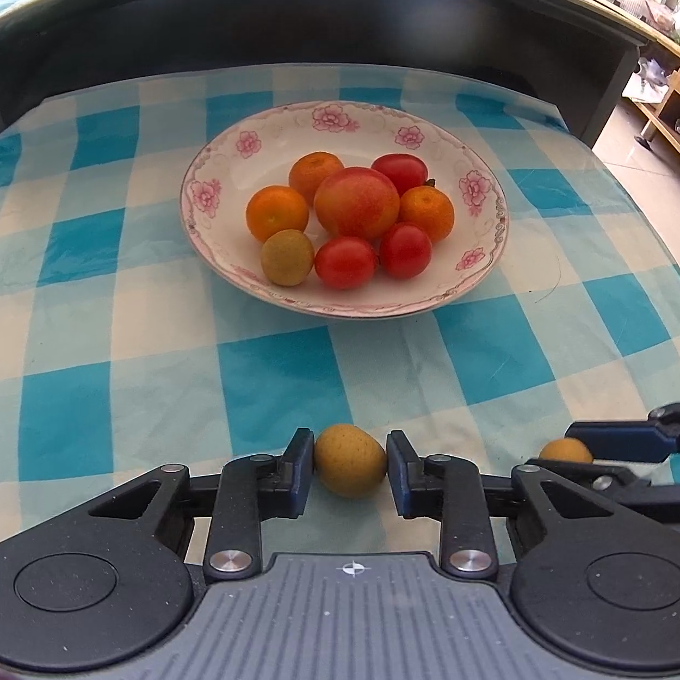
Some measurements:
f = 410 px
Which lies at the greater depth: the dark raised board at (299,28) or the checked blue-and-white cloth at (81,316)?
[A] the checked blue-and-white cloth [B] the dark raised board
B
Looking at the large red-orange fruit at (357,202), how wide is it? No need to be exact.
4 centimeters.
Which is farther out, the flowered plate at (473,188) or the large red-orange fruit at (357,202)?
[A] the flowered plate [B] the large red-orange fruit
A
